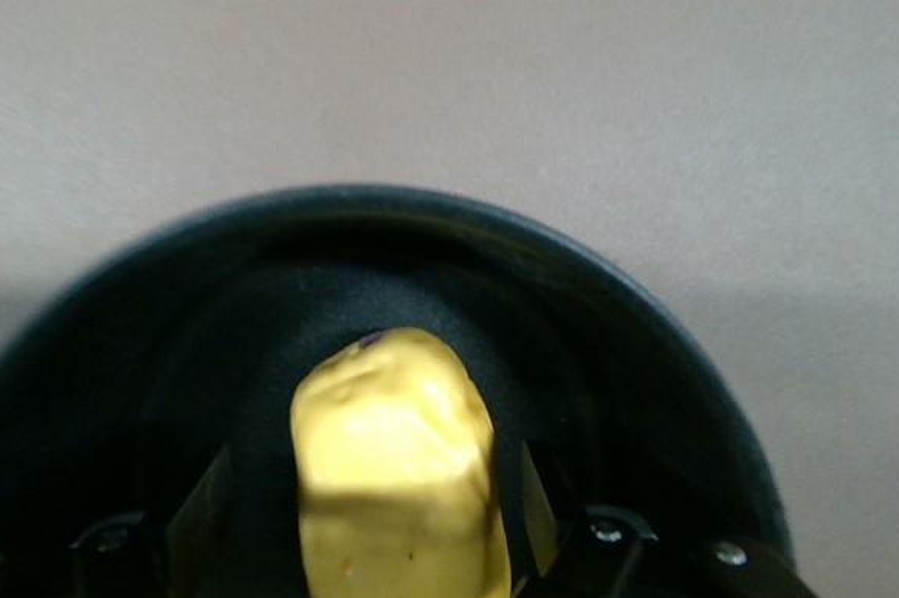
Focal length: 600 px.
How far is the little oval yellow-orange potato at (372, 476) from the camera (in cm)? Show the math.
True span ≈ 5.2 cm
Edge pixels: (297, 483), (495, 465)
Apparent span = sqrt((495 - 297)^2 + (483 - 465)^2) = 199 px
Depth = focal length * true span / apparent span = 600 * 5.2 / 199 = 15.7 cm
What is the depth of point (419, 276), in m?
0.196
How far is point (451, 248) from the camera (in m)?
0.191
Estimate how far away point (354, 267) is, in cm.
19.7
